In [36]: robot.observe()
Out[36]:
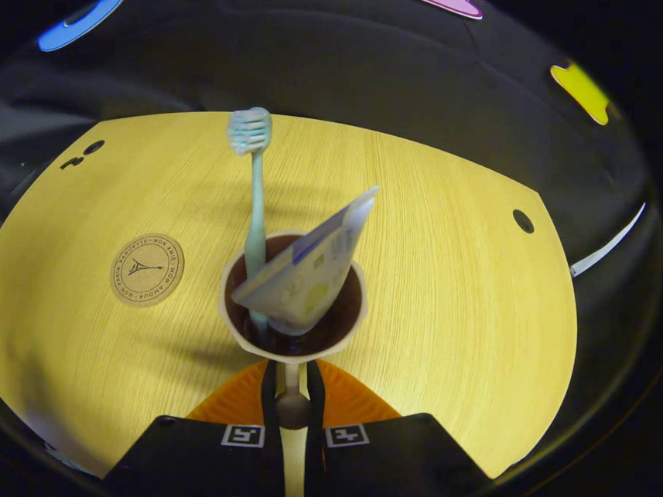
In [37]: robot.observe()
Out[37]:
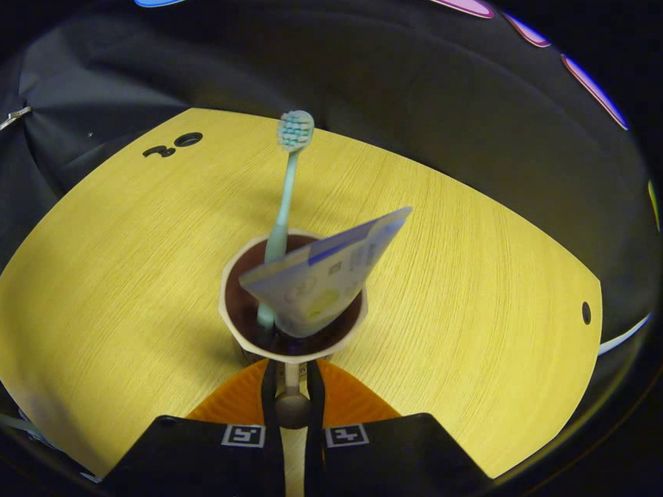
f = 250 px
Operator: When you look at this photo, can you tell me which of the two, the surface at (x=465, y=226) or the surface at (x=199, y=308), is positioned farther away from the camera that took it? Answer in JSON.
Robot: {"answer": "surface at (x=465, y=226)"}
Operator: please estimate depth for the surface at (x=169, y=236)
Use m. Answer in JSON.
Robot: {"answer_m": 0.242}
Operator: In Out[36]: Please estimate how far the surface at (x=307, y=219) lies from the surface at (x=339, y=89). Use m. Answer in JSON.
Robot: {"answer_m": 0.256}
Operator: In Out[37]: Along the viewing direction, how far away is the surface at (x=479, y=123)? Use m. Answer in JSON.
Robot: {"answer_m": 0.257}
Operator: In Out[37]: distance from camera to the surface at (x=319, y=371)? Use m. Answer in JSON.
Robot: {"answer_m": 0.115}
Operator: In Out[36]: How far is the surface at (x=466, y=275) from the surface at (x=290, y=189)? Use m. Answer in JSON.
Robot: {"answer_m": 0.241}
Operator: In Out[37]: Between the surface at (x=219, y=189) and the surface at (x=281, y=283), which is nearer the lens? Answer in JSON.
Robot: {"answer": "surface at (x=281, y=283)"}
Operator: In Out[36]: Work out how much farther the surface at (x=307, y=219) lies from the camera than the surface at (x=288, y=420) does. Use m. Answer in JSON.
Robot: {"answer_m": 0.182}
